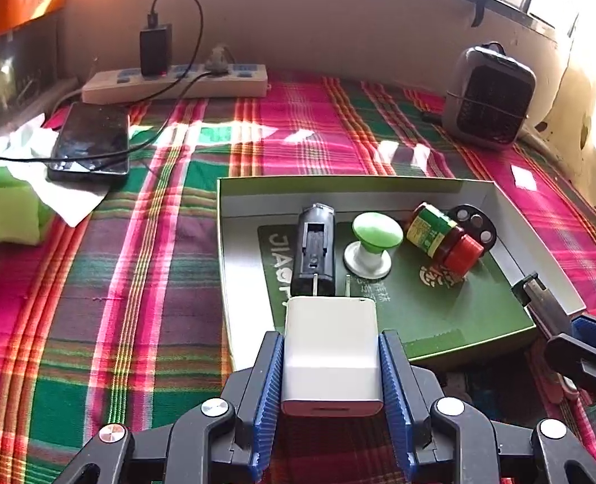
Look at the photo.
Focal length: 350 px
Please give distance of the white charger at (x=331, y=352) from the green tray at (x=479, y=307).
6.4 inches
Out of the green tray at (x=479, y=307) and the white charger at (x=331, y=352), which one is the farther away?
the green tray
Camera distance of the spot at pixel (x=154, y=211)?
9.8 inches
Any idea how far the spot at pixel (x=234, y=221) is from the spot at pixel (x=556, y=473)?
9.3 inches
the camera and the spot at pixel (x=509, y=464) less than 5 inches apart? Yes or no?
yes
The spot at pixel (x=331, y=227): more than 5 inches from the lens or not? Yes or no?
yes
